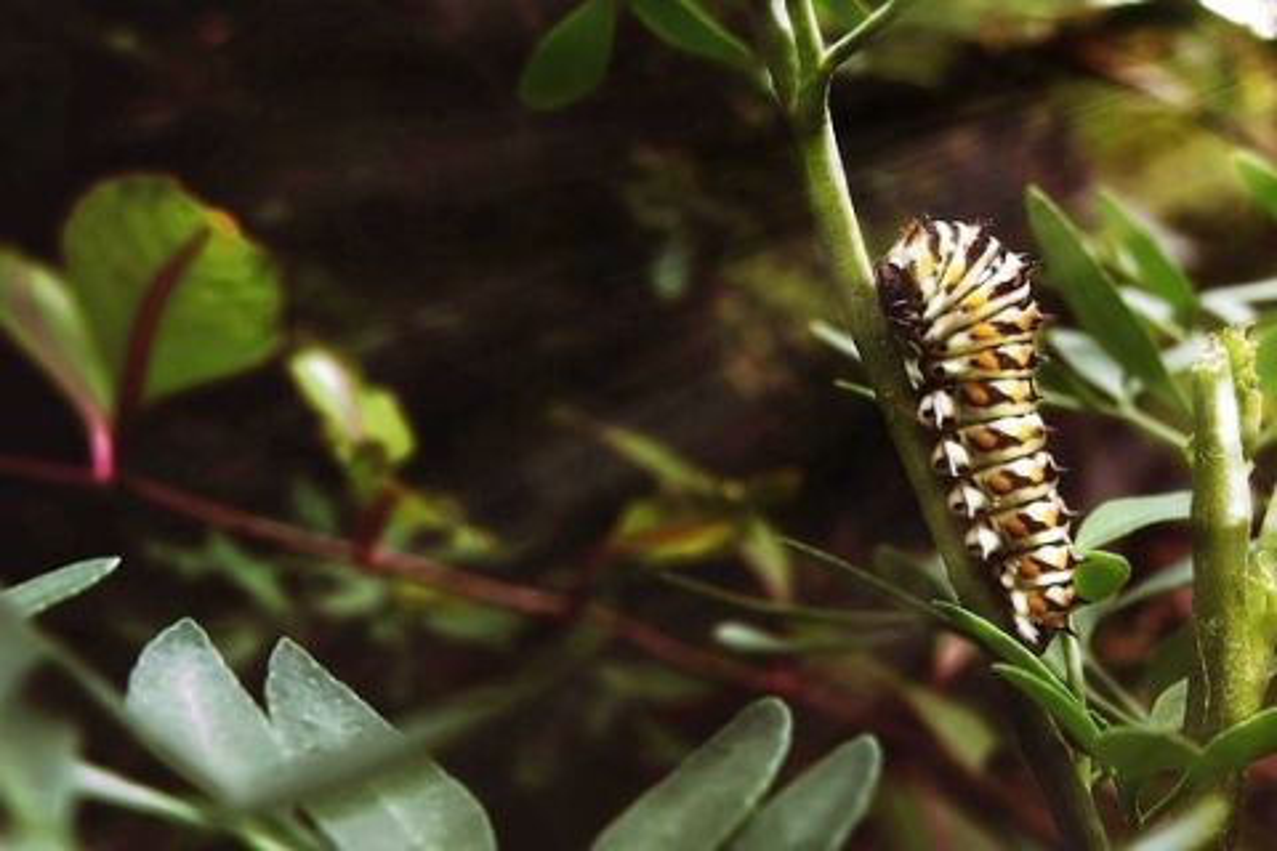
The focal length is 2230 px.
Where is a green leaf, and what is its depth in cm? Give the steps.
Location: (168, 288)
Endpoints: (89, 192), (240, 370)
Apparent span = sqrt((240 - 89)^2 + (370 - 192)^2) = 233 px
Physical span: about 2.1 cm
Depth = focal length * physical span / apparent span = 2230 * 2.1 / 233 = 20.1 cm
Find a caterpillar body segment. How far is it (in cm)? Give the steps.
Location: (988, 408)
Endpoints: (935, 222), (1046, 642)
Apparent span = sqrt((1046 - 935)^2 + (642 - 222)^2) = 434 px
Physical span: about 2.7 cm
Depth = focal length * physical span / apparent span = 2230 * 2.7 / 434 = 13.9 cm
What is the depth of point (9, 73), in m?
0.251
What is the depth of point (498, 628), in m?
0.228
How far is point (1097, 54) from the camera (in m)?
0.257
